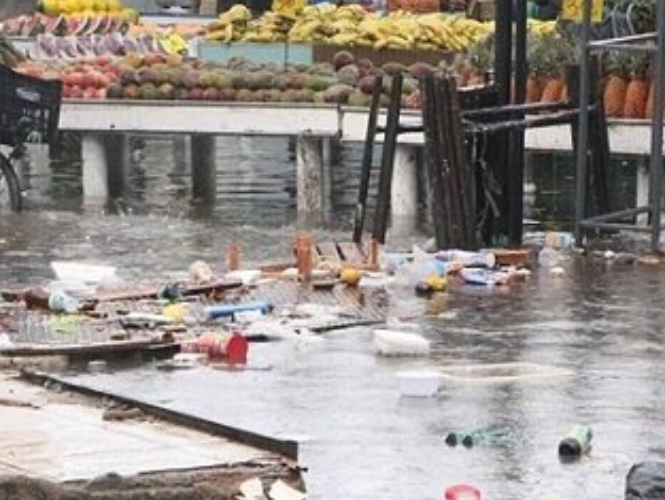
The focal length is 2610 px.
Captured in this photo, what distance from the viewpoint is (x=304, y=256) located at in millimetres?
14472

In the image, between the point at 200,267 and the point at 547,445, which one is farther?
the point at 200,267

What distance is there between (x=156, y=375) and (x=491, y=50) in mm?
8685

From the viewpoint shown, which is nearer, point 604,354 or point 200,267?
point 604,354

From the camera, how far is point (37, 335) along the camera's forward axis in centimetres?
1233

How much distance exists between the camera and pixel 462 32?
880 inches

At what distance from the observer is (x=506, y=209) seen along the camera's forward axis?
16705 mm

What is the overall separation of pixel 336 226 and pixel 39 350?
22.5ft

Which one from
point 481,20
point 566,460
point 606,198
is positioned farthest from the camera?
point 481,20

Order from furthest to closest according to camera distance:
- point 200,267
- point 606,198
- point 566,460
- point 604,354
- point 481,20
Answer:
point 481,20
point 606,198
point 200,267
point 604,354
point 566,460

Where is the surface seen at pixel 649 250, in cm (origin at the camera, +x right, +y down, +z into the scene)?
(197, 0, 1619)

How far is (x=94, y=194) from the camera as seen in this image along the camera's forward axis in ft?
67.9

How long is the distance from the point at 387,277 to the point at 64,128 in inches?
253

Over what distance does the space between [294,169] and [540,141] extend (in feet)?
15.3

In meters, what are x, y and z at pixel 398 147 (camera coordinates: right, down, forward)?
(0.48, -0.75, 19.14)

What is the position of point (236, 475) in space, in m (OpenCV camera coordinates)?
(-0.33, 0.77, 8.97)

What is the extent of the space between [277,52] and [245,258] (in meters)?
6.72

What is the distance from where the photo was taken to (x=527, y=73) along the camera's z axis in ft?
59.0

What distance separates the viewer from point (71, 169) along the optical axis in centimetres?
2311

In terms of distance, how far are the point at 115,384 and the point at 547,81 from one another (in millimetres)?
7550

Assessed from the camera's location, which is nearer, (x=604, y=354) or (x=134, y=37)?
(x=604, y=354)

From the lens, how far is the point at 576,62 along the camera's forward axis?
58.4 feet

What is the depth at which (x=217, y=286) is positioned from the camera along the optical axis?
13.9 metres
